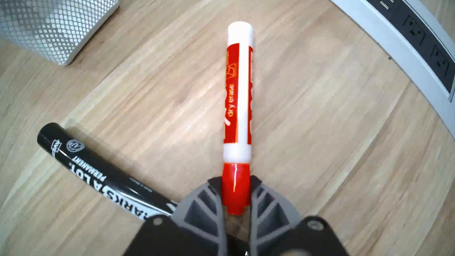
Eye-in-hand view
Please estimate the real-world length of the cylindrical marker, taking its longest visible dimension. -> Roughly 4.6 inches.
How wide must the gripper open to fit around the cylindrical marker? -> Probably around 0.6 inches.
Checking: how far is the cylindrical marker from my camera right now? -> Estimated at 4.4 inches.
